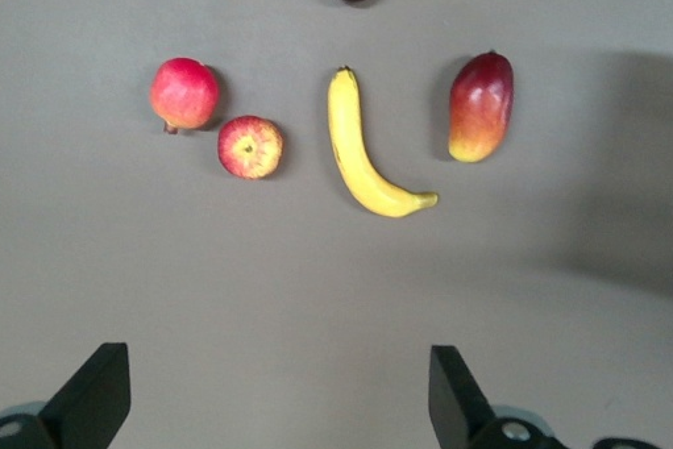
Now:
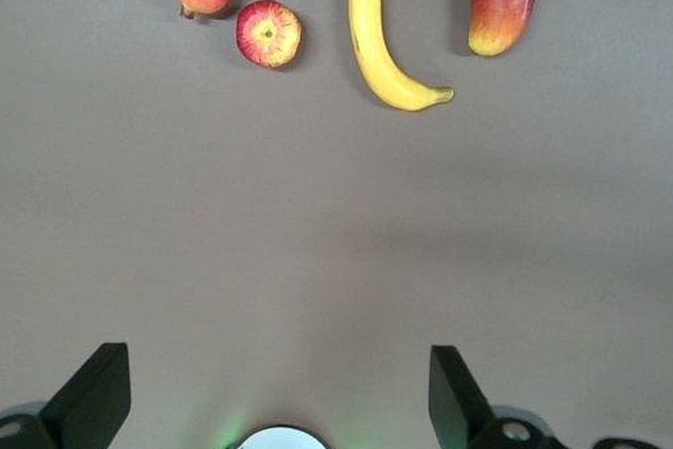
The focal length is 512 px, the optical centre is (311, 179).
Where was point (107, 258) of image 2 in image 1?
hidden
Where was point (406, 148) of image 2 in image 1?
[392, 253]
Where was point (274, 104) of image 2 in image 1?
[258, 212]
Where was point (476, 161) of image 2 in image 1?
[464, 265]
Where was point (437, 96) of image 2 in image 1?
[421, 202]
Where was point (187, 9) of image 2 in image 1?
[170, 126]
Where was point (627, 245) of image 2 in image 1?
[628, 349]
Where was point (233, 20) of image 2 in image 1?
[216, 133]
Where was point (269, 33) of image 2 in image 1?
[249, 148]
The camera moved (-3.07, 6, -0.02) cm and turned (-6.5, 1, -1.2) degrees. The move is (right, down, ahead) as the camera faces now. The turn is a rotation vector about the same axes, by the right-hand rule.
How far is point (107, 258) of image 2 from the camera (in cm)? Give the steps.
Same point in image 1: hidden, so can't triangulate
Estimated depth ≈ 68.7 cm
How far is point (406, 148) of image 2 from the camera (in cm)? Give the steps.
Same point in image 1: (392, 253)
Lens distortion: small
Corrected for the turn = (392, 253) rotated by (6.5, -1, 1.2) degrees = (381, 196)
Shift in y = 196 - 148 = 48 px
Pixels from centre = 196 - 179 = 17 px
Depth = (focal length × move down - pixels from centre × move ahead) / shift = (512 × 6 - 17 × (-0.02)) / 48 = (3072 - (-0.34)) / 48 = 3072.34 / 48 = 64.0 cm
